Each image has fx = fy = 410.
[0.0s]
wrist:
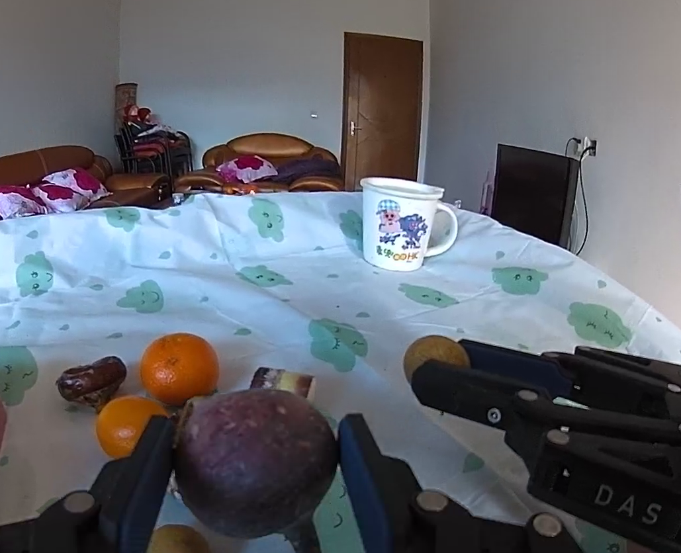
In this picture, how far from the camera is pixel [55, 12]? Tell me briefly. Close to 2.5m.
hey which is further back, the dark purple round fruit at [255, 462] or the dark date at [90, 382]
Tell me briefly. Looks like the dark date.
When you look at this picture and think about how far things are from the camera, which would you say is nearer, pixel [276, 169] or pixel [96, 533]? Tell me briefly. Going with pixel [96, 533].
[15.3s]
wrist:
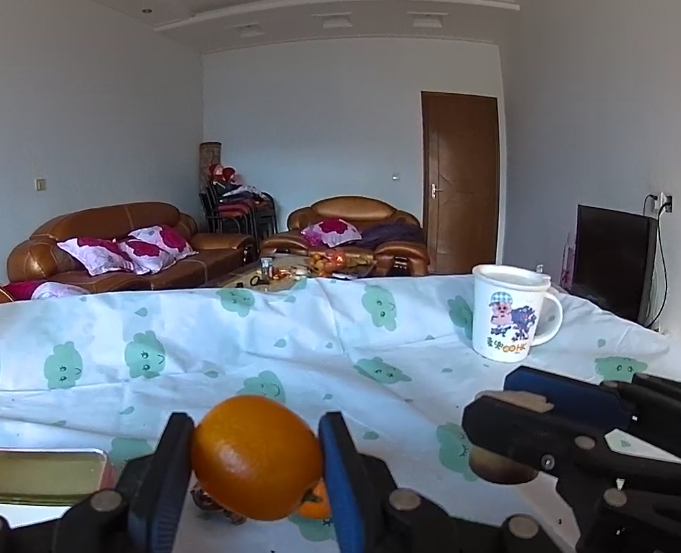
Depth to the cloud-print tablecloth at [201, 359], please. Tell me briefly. 0.4m, roughly.
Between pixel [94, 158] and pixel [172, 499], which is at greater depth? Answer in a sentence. Pixel [94, 158] is the farther one.
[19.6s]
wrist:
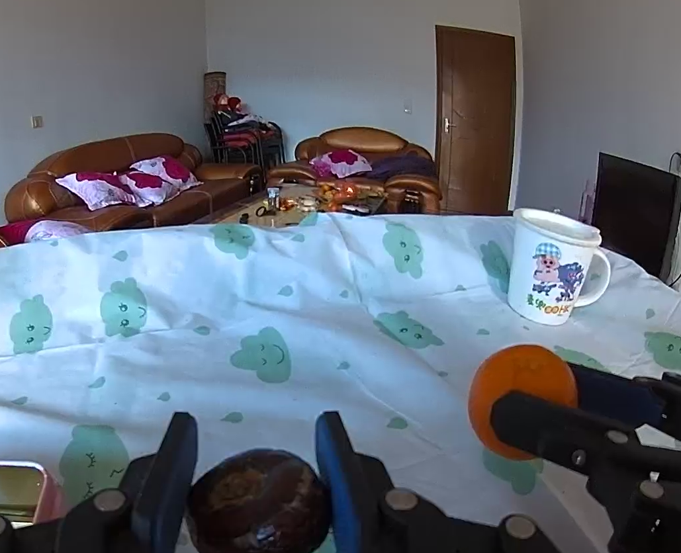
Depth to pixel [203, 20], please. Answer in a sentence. It's roughly 3.9m from the lens.
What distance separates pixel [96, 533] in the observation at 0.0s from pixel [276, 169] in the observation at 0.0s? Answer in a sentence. The distance is about 3.8m.
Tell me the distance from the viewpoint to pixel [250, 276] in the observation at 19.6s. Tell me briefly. Maybe 0.4m.
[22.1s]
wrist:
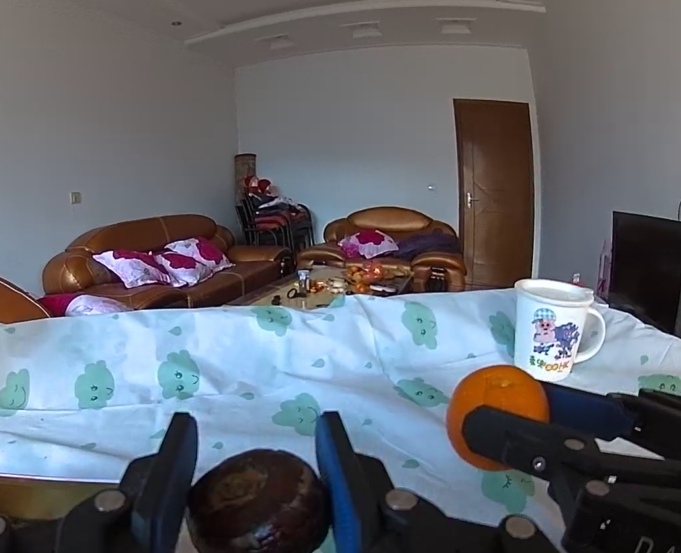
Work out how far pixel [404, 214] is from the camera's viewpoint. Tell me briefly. Estimated at 4.1m.
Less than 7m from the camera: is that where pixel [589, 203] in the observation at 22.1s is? Yes
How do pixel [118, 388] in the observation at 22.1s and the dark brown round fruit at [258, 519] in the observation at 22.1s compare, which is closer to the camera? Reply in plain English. The dark brown round fruit at [258, 519] in the observation at 22.1s.
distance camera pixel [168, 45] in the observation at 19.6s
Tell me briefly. Approximately 3.4m.
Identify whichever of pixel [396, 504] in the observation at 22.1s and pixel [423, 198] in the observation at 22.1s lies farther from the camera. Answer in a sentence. Pixel [423, 198] in the observation at 22.1s is farther.
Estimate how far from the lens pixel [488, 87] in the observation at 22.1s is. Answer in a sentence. It's about 4.0m away.
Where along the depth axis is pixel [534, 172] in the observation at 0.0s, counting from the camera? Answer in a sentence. I'd say 1.7m.
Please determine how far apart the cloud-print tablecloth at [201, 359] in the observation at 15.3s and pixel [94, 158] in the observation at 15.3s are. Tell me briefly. roughly 3.3m
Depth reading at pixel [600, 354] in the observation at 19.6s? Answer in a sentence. Its depth is about 0.3m.
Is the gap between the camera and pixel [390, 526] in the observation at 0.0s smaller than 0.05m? No
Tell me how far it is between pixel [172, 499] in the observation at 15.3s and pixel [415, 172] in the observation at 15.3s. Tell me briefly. approx 4.6m
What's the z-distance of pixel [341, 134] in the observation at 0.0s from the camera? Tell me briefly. 4.3m.
